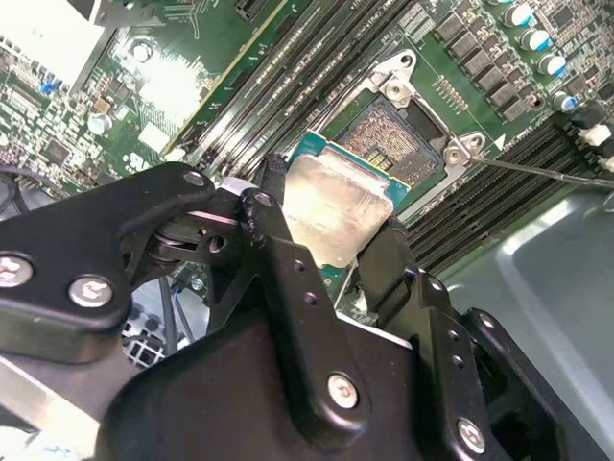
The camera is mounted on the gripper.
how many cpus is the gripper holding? it's holding one cpu.
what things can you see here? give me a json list ["robot gripper", "cpu", "cpu socket", "circuit board", "memory slots", "capacitors", "screws"]
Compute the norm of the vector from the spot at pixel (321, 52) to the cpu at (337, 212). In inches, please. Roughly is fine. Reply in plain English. Straight line: 3 in.
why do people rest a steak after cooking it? resting helps the meat hold on to its juices when you cut it.
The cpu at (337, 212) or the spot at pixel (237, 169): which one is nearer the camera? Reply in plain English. It's the cpu at (337, 212).
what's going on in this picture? a black robotic gripper is holding a cpu near an open socket on a green circuit board.
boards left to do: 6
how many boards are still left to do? 6 boards
